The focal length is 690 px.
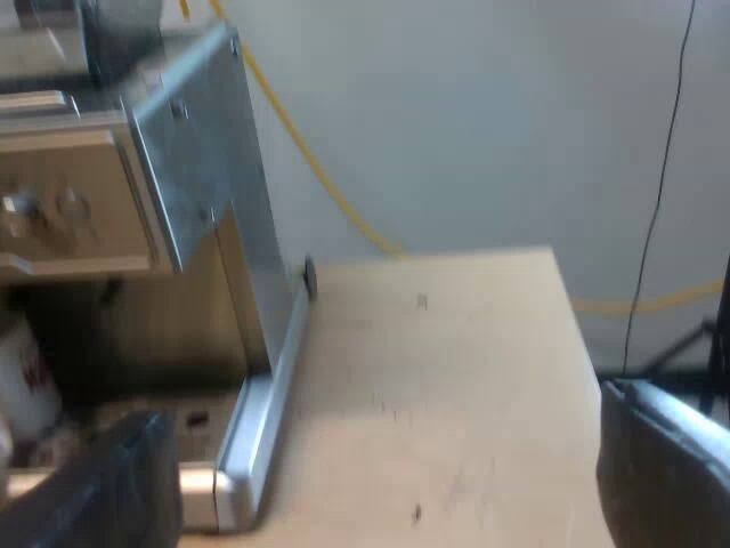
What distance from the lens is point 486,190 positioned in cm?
121.3

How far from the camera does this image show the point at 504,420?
61.1 centimetres

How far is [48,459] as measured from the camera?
540 millimetres

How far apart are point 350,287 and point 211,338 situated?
259 millimetres

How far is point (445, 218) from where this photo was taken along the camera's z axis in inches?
49.27

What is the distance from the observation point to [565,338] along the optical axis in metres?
0.70

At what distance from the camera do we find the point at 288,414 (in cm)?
64.2

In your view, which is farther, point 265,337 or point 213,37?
point 265,337

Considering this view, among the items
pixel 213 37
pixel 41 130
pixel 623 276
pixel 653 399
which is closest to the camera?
pixel 653 399

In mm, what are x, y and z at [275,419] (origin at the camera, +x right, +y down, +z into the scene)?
(-84, 112, 587)

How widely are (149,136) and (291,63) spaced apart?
2.536 feet

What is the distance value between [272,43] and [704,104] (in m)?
0.69

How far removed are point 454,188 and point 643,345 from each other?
1.662 ft

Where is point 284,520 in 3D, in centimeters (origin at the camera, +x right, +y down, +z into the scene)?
(-7.0, 18.0, 54.0)

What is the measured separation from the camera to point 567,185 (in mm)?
1193

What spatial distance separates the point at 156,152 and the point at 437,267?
48.1 centimetres

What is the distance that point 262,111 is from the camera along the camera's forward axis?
46.14 inches

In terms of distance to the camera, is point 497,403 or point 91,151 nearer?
point 91,151

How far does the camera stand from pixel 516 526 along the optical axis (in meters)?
0.52

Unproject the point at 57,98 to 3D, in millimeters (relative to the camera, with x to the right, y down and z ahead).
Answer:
(-178, -105, 393)

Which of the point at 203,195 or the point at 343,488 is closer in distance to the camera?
the point at 203,195

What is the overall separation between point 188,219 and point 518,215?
2.870 feet

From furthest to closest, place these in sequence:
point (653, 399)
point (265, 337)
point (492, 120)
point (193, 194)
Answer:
point (492, 120), point (265, 337), point (193, 194), point (653, 399)
